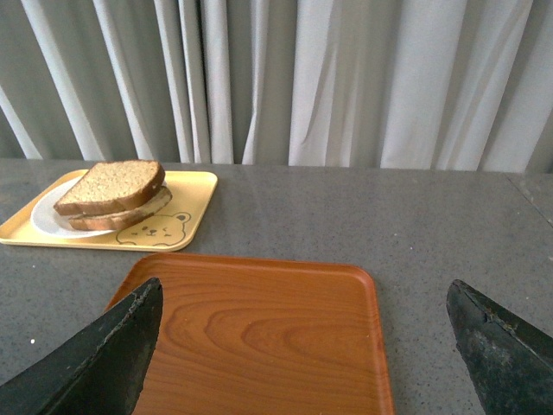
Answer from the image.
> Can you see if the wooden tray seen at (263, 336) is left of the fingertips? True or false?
True
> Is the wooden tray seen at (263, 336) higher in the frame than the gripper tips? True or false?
False
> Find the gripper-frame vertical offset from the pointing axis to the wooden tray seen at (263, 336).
Down: 0.226 meters
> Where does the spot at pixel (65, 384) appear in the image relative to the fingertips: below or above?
Below
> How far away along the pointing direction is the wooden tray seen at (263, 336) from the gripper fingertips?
0.172 meters
